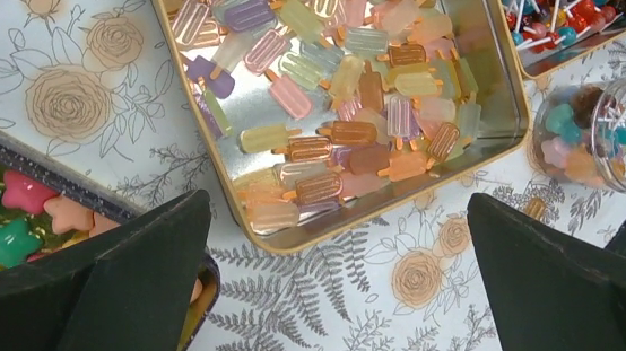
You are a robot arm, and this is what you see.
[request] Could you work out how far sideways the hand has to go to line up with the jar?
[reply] 19.5 cm to the right, approximately.
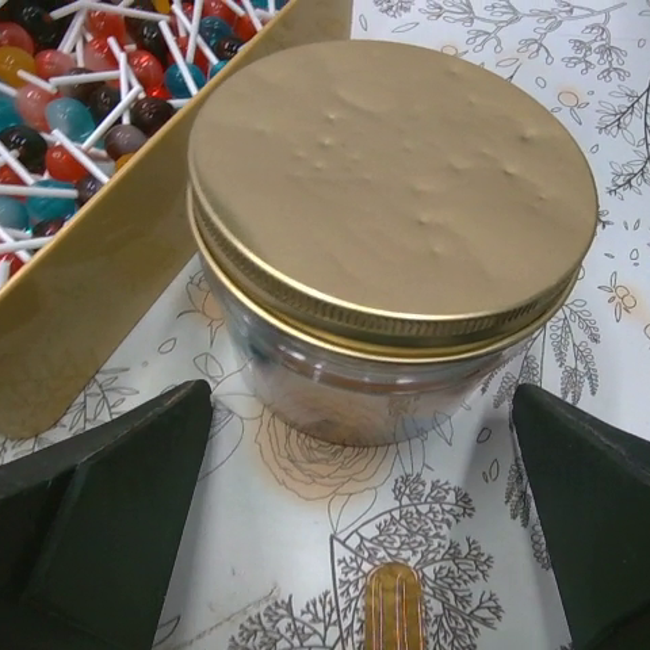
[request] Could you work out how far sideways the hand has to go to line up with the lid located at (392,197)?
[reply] 0.6 cm to the right, approximately.
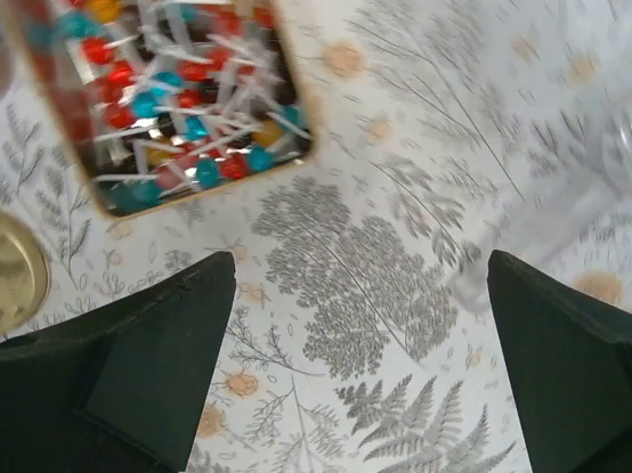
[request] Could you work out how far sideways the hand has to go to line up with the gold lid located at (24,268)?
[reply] 19.7 cm to the left, approximately.
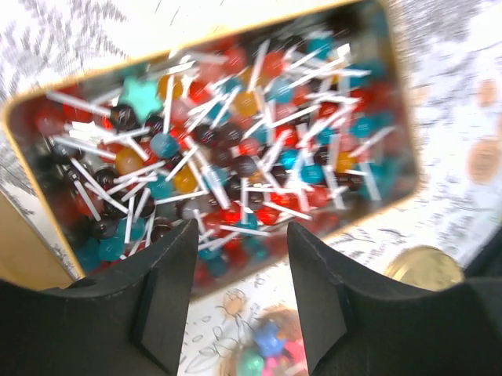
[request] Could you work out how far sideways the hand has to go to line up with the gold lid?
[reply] 14.5 cm to the right, approximately.
